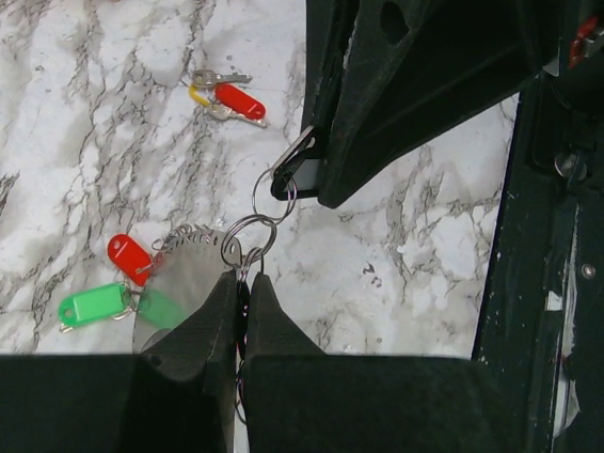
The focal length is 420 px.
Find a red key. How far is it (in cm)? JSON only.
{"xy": [227, 93], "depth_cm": 36.5}
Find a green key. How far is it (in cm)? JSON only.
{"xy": [105, 301], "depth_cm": 28.7}
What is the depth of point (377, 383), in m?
0.032
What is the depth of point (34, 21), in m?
0.378
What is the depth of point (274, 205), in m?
0.337
